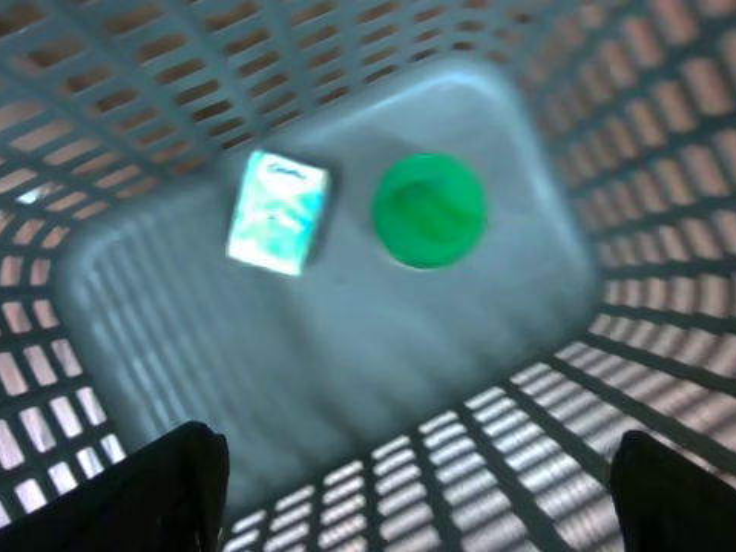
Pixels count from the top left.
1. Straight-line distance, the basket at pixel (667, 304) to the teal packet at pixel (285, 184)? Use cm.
Straight line: 25.5 centimeters.
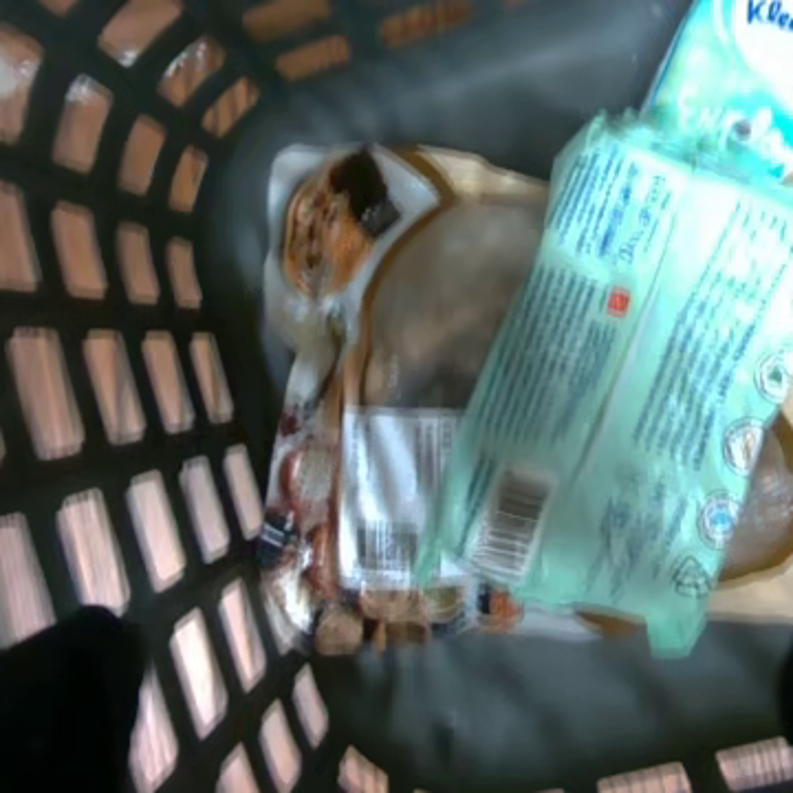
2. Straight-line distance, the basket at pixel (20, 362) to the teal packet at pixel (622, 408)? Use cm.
Straight line: 12.8 centimeters.
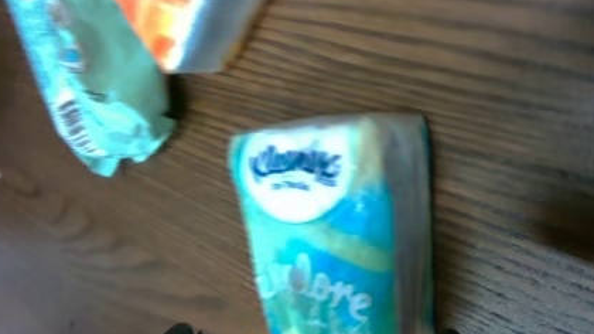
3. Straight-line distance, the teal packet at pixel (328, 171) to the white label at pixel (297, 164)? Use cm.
Straight line: 1.0 centimeters.
